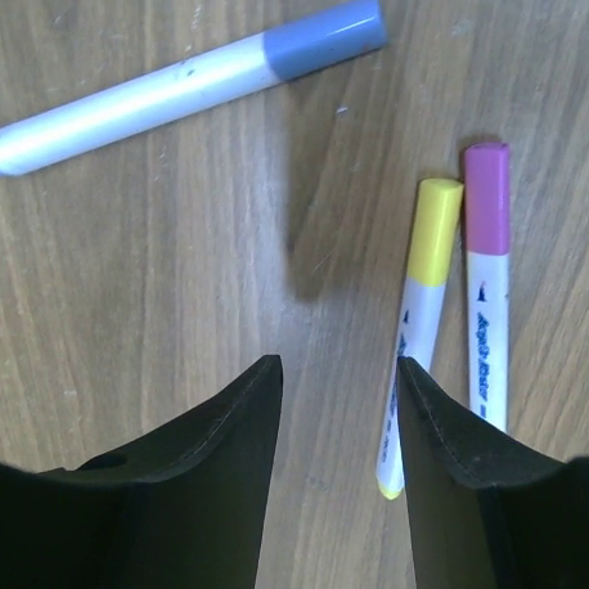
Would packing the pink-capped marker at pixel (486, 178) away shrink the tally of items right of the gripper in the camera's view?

yes

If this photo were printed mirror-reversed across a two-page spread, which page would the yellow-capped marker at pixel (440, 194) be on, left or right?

left

